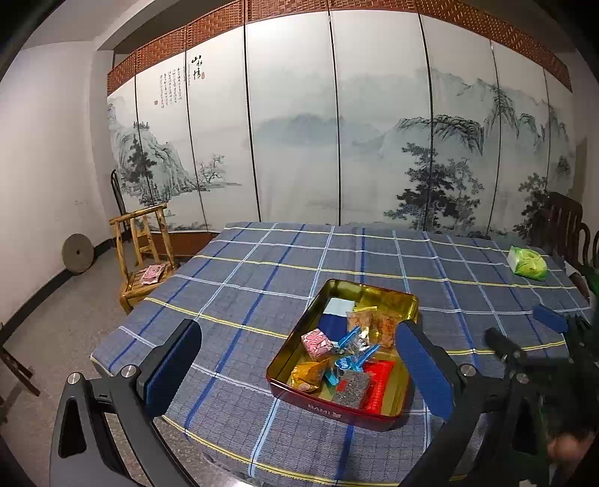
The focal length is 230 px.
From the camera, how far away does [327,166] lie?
117.6 centimetres

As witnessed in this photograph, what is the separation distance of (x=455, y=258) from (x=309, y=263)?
0.428 meters

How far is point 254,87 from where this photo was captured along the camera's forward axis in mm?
1036

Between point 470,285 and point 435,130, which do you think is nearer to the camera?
point 470,285

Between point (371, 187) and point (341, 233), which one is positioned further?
point (371, 187)

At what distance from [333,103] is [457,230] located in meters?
1.008

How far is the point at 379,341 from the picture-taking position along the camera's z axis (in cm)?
33.6

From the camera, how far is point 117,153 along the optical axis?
4.724ft

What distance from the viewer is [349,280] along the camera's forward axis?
0.509 m

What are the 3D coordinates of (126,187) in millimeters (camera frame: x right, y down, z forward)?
(-1565, -615, 1609)

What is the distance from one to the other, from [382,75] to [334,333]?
1.197m

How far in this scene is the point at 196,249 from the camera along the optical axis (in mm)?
1772

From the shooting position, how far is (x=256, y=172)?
4.258 feet

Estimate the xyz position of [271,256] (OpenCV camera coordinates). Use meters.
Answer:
(-0.071, 0.006, 0.624)

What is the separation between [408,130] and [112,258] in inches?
126.72

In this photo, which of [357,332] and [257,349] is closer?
[357,332]

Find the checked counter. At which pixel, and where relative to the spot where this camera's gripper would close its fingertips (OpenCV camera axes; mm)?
(240,285), offset (-133, 35, 383)

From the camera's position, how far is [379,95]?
908 millimetres
